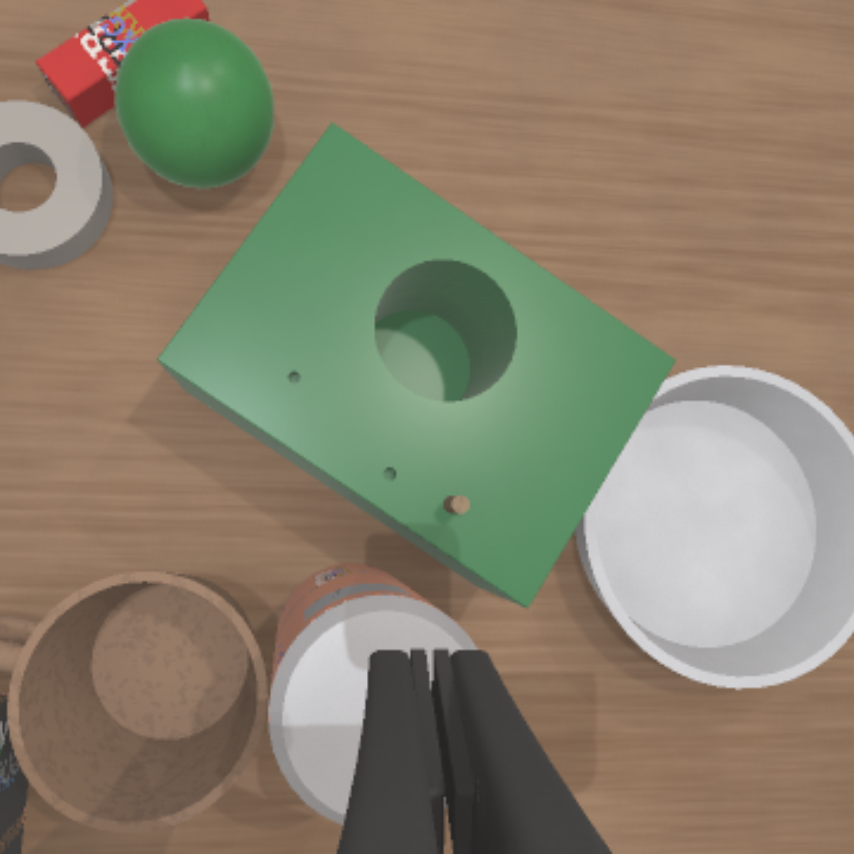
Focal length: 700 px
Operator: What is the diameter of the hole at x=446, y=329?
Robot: 5.5 centimeters
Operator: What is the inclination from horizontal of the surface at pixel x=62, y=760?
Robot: 84°
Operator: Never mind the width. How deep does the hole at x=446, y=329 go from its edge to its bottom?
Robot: 7.1 centimeters
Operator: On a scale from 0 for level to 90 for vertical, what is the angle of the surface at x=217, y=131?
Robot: 50°
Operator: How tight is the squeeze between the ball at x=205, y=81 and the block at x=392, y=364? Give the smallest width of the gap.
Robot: 2.8 centimeters
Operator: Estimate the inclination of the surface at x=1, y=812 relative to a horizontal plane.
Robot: 90°
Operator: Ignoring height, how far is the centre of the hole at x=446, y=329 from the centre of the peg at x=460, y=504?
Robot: 6.6 centimeters
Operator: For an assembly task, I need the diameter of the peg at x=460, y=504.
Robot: 0.6 centimeters
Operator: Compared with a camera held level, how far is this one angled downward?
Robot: 77°
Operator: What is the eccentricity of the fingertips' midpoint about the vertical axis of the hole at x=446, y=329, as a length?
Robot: 9.9 centimeters
